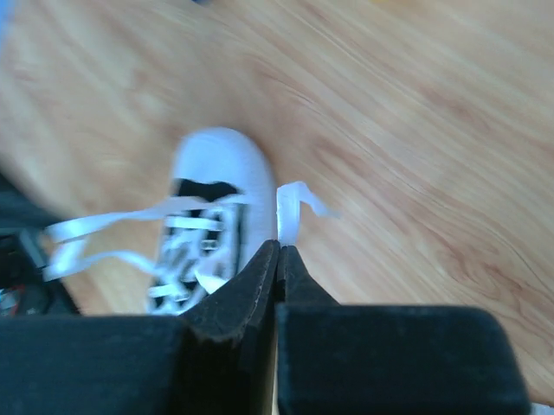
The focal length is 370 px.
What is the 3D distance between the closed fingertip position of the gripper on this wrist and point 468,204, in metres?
0.163

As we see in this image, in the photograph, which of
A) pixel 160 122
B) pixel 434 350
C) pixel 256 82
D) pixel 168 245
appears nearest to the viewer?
pixel 434 350

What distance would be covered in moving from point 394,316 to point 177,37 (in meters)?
0.419

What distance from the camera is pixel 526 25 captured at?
0.743ft

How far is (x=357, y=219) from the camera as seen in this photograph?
288 mm

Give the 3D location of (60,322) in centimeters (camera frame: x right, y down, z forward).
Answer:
(-2.0, 1.1, 3.5)

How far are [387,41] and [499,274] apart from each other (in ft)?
0.607

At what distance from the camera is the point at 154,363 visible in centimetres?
3.4

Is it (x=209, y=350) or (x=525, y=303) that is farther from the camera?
(x=525, y=303)

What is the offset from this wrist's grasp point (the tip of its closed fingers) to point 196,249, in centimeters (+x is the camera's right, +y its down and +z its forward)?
(-6.6, 1.7, 15.3)

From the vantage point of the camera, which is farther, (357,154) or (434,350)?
(357,154)

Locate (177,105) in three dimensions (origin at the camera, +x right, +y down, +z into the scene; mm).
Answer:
(-102, -106, 390)

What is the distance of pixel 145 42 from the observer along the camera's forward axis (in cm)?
41.6

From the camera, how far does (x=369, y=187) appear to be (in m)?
0.283

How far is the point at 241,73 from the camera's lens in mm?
346

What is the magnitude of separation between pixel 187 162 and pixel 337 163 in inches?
5.14

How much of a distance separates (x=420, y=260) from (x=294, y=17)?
22.6 centimetres

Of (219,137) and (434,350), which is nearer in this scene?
(434,350)

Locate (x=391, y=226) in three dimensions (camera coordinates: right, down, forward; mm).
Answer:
(86, 14, 275)

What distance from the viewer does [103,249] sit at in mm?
461

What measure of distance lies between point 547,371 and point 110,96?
19.40 inches

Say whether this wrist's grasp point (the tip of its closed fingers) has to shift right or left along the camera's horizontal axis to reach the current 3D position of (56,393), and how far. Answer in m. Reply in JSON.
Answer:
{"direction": "left", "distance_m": 0.019}

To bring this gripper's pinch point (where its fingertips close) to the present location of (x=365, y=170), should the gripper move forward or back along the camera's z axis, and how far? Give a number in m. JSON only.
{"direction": "forward", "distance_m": 0.135}

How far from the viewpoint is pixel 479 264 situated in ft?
0.798

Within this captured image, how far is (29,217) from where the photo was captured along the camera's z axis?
19.5cm

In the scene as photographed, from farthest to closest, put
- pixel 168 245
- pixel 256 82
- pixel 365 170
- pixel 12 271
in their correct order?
pixel 12 271
pixel 256 82
pixel 168 245
pixel 365 170

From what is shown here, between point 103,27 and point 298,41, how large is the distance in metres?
0.279
